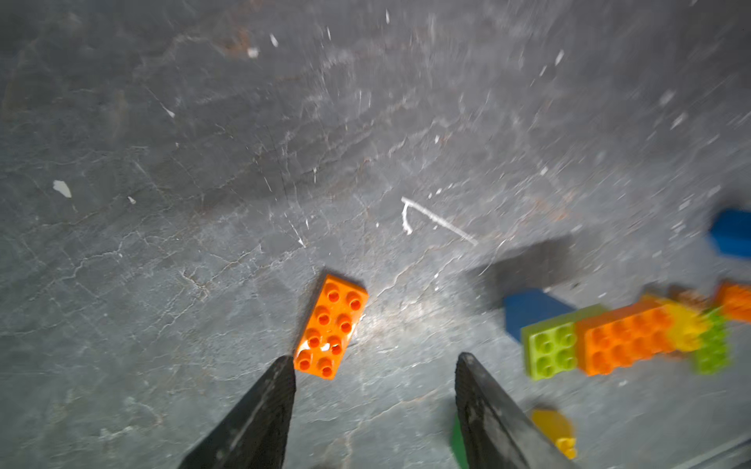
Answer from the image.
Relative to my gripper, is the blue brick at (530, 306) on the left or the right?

Going by the photo, right.

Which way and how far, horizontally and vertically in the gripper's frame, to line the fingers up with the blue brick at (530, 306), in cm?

It's 12.0 centimeters right and 5.6 centimeters down in the gripper's frame.

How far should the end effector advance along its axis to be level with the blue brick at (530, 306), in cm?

9.1 centimeters along the approach axis.

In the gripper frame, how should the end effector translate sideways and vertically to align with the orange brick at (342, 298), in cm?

Move 2.1 centimeters left and 3.4 centimeters down.

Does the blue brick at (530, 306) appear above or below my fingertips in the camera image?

In the camera image, the blue brick at (530, 306) is above the fingertips.

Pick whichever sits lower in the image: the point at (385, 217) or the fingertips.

The fingertips are lower in the image.

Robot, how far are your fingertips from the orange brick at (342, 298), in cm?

8.5 centimeters away.

